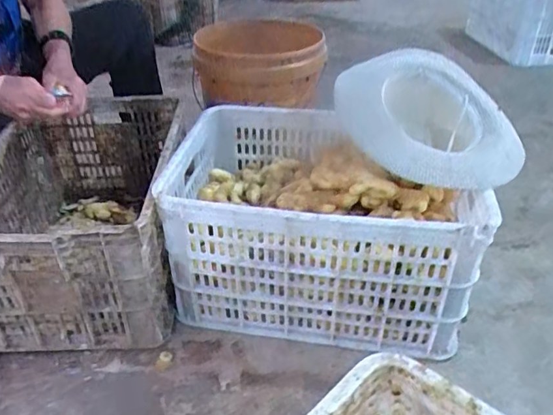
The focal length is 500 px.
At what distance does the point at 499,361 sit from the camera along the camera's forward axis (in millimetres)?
869

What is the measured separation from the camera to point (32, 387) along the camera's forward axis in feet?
2.647

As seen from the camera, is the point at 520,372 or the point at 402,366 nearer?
the point at 402,366

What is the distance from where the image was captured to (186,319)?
0.914 meters

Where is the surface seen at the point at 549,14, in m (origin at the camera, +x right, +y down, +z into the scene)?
(1.037, -0.733, 1.934)

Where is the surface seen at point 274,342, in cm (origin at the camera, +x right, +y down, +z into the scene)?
(-0.3, 24.3, 89.8)

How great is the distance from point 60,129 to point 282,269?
0.701 m

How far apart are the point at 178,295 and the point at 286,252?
9.16 inches

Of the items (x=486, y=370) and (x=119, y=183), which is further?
(x=119, y=183)

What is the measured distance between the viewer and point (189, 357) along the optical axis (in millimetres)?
864

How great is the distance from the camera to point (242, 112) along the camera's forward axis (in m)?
1.056

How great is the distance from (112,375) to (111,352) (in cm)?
3.9

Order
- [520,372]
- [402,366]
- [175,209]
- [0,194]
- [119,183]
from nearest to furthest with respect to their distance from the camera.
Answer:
[402,366]
[175,209]
[520,372]
[0,194]
[119,183]

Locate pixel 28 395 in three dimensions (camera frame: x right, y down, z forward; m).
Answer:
(-0.402, 0.303, 0.797)

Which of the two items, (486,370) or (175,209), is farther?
(486,370)

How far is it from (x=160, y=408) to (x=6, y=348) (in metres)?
0.298

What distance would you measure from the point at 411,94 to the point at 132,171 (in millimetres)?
675

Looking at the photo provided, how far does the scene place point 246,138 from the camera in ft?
3.577

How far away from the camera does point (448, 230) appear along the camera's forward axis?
711 millimetres

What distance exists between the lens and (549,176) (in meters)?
1.309

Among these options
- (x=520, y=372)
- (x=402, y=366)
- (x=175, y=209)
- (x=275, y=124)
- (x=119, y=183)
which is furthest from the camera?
(x=119, y=183)

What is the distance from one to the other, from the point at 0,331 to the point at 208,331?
0.350 metres

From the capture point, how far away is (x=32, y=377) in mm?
818
